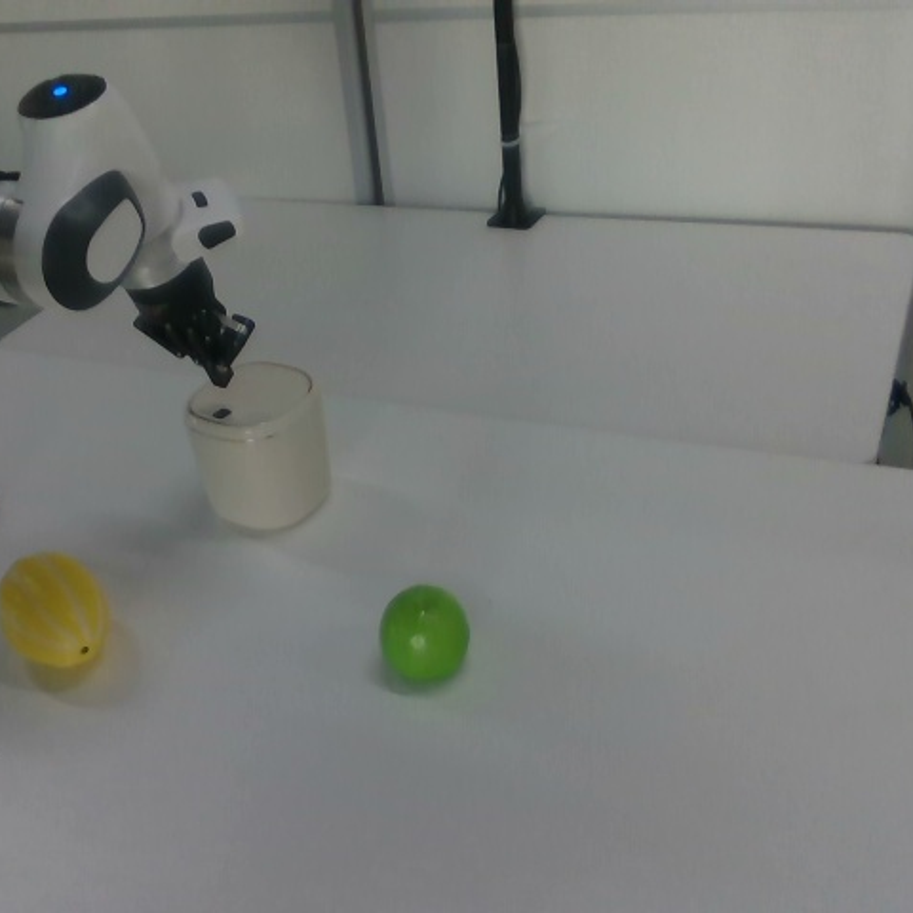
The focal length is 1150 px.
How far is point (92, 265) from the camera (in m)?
0.868
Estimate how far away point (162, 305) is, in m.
1.020
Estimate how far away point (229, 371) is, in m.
1.143
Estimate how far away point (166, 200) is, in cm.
95.6
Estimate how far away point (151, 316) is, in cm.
103.6
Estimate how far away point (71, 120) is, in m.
0.857
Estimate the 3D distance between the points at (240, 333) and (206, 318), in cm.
3.4
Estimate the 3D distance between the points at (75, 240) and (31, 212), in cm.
3.9
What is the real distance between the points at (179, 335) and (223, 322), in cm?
5.3
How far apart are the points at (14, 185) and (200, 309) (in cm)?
21.1
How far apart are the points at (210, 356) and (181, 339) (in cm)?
3.3
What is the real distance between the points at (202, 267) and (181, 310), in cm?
4.4
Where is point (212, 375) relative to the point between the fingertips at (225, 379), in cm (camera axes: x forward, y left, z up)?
-1.9, 1.1, 0.3
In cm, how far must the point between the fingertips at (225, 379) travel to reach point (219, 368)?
3.2
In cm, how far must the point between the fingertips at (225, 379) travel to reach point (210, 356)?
5.8
